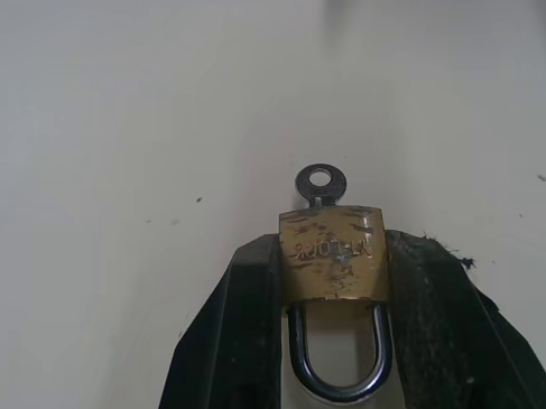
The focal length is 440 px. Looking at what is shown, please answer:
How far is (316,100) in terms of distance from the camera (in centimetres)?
14.6

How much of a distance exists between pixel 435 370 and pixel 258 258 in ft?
0.116

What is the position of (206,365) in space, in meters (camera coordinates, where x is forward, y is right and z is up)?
(0.063, -0.009, -0.023)

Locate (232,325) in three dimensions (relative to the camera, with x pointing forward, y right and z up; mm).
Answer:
(67, -6, -18)

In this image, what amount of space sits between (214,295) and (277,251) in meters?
0.020

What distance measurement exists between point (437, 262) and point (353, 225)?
0.023 meters

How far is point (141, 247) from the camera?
4.96 inches

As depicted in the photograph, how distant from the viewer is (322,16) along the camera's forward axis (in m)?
0.170

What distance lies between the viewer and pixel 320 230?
94 mm

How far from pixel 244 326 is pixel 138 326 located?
0.056 meters

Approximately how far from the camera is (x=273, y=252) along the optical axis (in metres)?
0.087

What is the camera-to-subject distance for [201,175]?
0.137 meters

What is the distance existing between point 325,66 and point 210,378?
0.121 meters

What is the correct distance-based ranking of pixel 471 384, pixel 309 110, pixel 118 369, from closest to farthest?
pixel 471 384
pixel 118 369
pixel 309 110

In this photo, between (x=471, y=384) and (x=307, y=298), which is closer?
(x=471, y=384)

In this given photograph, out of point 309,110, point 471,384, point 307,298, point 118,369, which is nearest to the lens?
point 471,384

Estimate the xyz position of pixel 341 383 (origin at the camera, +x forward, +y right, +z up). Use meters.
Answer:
(0.093, 0.015, -0.038)

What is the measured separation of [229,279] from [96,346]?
0.185 ft

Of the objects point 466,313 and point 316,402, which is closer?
point 466,313

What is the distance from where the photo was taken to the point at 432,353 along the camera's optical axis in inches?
2.64

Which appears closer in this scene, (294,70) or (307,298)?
(307,298)

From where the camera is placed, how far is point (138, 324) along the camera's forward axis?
0.113 m

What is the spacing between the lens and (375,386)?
8.4cm
